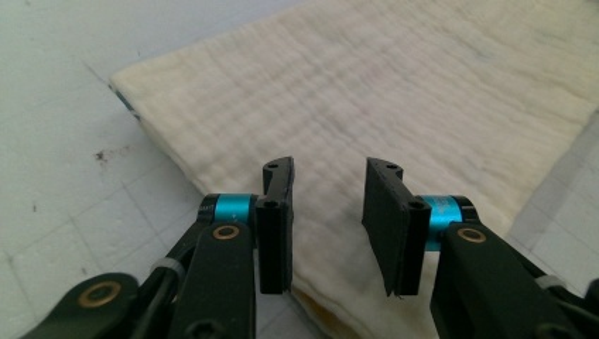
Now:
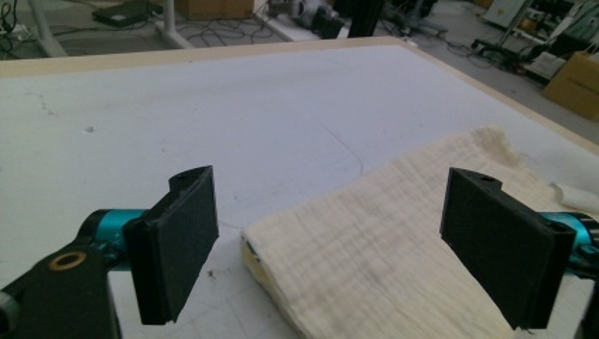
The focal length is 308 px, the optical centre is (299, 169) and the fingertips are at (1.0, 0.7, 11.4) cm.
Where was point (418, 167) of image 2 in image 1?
out of view
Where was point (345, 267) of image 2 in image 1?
[288, 116]
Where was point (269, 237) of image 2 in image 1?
[157, 84]
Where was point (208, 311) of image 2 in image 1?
[96, 204]
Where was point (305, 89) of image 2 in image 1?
out of view
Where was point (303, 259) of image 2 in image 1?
[217, 110]
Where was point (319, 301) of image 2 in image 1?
[247, 165]
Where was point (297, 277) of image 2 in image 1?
[207, 136]
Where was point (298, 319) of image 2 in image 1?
[212, 192]
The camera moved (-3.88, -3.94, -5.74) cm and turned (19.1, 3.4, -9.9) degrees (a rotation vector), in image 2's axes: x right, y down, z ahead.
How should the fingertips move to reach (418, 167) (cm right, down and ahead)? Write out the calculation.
Same point in image 1: out of view, so can't triangulate
Depth by eye ≈ 26.5 cm
Right of the camera = (x - centre x) × depth / focal length = (418 - 299) × 26.5 / 308 = 10.2 cm
Down from the camera = (y - centre y) × depth / focal length = (167 - 169) × 26.5 / 308 = -0.2 cm
From the fingertips = (right, down, depth) - fingertips = (10.2, -0.2, 26.5) - (1.0, 0.7, 11.4) = (9.2, -0.9, 15.1) cm
Between the fingers? no
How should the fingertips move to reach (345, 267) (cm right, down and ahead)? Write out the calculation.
Same point in image 1: (288, 116)
Lens distortion: small
Without the rotation = (288, 116) rotated by (-19.1, -3.4, 9.9) degrees = (270, 216)
Shift in x = 270 - 345 = -75 px
Pixels from centre = 270 - 299 = -29 px
Depth = (focal length × move right - pixels from centre × move ahead) / shift = (308 × (-3.88) - (-29) × (-5.74)) / (-75) = (-1195.04 - 166.46) / (-75) = -1361.5 / (-75) = 18.2 cm
Right of the camera = (x - centre x) × depth / focal length = (345 - 299) × 18.2 / 308 = 2.7 cm
Down from the camera = (y - centre y) × depth / focal length = (267 - 169) × 18.2 / 308 = 5.8 cm
From the fingertips = (right, down, depth) - fingertips = (2.7, 5.8, 18.2) - (1.0, 0.7, 11.4) = (1.7, 5.1, 6.8) cm
Between the fingers? no
